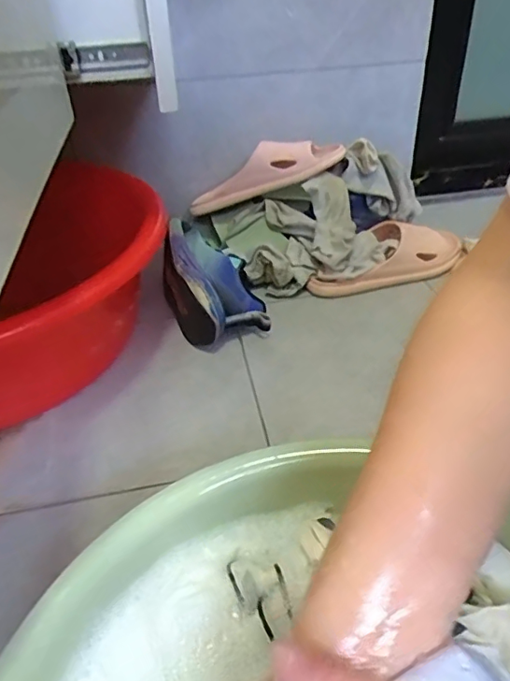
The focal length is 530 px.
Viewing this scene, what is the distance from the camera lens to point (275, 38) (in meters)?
0.875

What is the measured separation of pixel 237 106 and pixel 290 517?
726 millimetres

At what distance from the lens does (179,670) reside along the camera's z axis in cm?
30.8

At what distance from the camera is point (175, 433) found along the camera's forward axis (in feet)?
1.960

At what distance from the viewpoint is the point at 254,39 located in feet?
2.784

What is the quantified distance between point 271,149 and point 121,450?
49.9 cm

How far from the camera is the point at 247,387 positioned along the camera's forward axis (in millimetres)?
642

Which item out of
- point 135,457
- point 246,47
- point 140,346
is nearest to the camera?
point 135,457

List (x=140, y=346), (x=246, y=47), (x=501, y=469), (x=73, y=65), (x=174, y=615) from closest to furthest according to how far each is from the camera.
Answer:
(x=501, y=469) → (x=174, y=615) → (x=73, y=65) → (x=140, y=346) → (x=246, y=47)

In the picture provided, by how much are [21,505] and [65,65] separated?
0.429 m

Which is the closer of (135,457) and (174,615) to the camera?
(174,615)

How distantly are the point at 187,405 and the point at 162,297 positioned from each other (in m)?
0.286

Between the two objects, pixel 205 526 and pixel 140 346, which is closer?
pixel 205 526

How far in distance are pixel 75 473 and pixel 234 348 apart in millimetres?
254

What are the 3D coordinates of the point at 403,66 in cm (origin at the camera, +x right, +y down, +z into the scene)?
(24.6, -45.4, 88.0)

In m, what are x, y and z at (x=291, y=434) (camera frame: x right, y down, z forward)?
(0.040, 0.102, 0.574)

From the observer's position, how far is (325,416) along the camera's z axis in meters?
0.581

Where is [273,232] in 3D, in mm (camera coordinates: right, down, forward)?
(29, -169, 830)

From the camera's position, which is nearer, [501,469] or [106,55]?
[501,469]

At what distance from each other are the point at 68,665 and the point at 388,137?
0.891m

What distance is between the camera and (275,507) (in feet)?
1.248

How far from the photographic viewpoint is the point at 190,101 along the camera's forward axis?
794 mm

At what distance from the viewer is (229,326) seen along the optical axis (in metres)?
0.692
